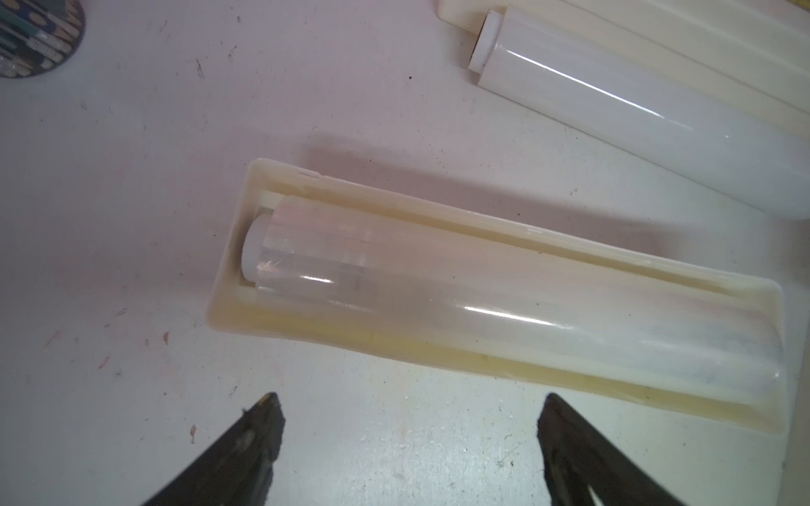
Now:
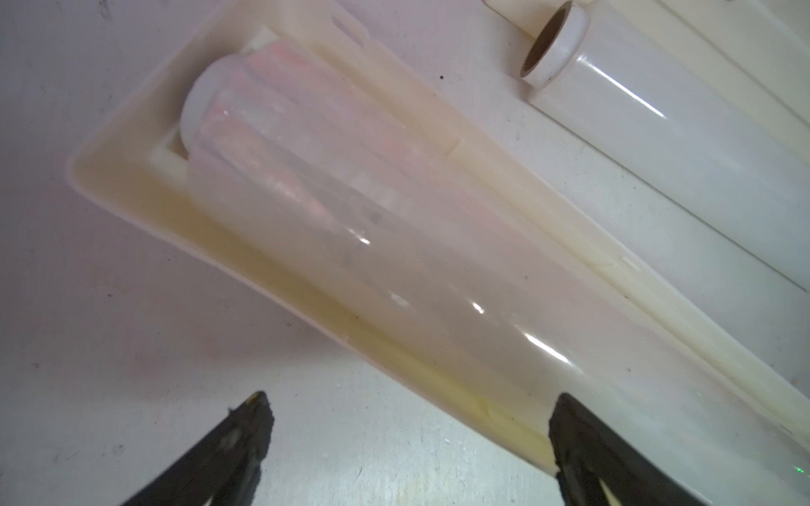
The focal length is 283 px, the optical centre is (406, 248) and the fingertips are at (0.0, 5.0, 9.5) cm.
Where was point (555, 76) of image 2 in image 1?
[486, 62]
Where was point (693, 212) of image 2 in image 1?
[632, 151]
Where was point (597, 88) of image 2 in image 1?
[517, 65]
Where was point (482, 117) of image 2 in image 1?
[443, 101]
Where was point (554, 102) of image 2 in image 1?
[494, 81]
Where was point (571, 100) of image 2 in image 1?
[505, 78]
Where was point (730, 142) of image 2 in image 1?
[631, 88]
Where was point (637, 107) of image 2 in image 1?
[550, 74]
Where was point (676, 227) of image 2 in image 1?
[619, 165]
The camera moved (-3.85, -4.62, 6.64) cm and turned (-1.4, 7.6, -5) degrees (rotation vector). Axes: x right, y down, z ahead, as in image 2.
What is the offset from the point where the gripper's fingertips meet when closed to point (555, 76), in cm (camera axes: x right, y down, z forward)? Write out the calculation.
Same point in image 1: (486, 62)
Lens distortion: small
With the camera's turn undone = (486, 62) rotated by (1.4, -7.6, 5) degrees = (463, 64)
Disparity in x = 463 - 555 = -92 px
Pixels from centre = 463 - 406 = 57 px
Depth = (focal length · move right - pixels from centre · move ahead) / disparity = (283 · (-3.85) - 57 · 6.64) / (-92) = (-1089.55 - 378.48) / (-92) = -1468.03 / (-92) = 16.0 cm
Right of the camera ≈ 8.4 cm
Down from the camera ≈ -9.2 cm
From the fingertips = (right, down, depth) - fingertips = (8.4, -9.2, 16.0) - (0.0, 5.0, 9.5) = (8.4, -14.2, 6.5) cm
Between the fingers? no
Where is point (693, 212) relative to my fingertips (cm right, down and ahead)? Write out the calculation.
Same point in image 1: (632, 151)
Lens distortion: small
With the camera's turn undone = (632, 151) rotated by (1.4, -7.6, 5) degrees = (584, 169)
Disparity in x = 584 - 693 = -109 px
Pixels from centre = 584 - 406 = 178 px
Depth = (focal length · move right - pixels from centre · move ahead) / disparity = (283 · (-3.85) - 178 · 6.64) / (-109) = (-1089.55 - 1181.92) / (-109) = -2271.47 / (-109) = 20.8 cm
Right of the camera ≈ 21.2 cm
Down from the camera ≈ -2.5 cm
From the fingertips = (right, down, depth) - fingertips = (21.2, -2.5, 20.8) - (0.0, 5.0, 9.5) = (21.2, -7.5, 11.3) cm
Between the fingers? no
